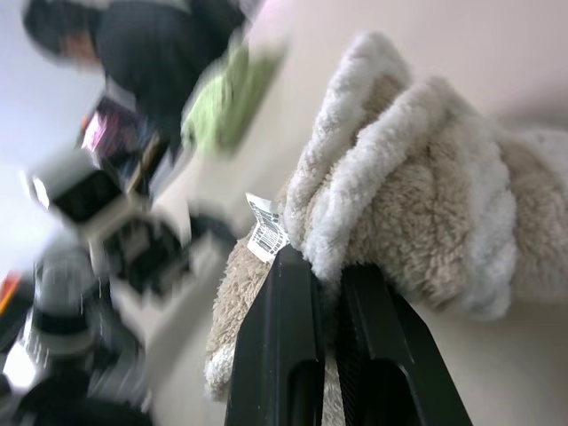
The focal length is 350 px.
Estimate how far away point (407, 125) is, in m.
0.066
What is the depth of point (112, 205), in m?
0.244
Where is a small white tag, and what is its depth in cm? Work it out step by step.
Location: (267, 232)
Endpoints: (266, 200), (269, 263)
Apparent size = sqrt((269 - 266)^2 + (263 - 200)^2) = 63 px
Actual size ≈ 2.1 cm
Depth = focal length * actual size / apparent size = 350 * 2.1 / 63 = 11.7 cm
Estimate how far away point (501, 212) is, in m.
0.070
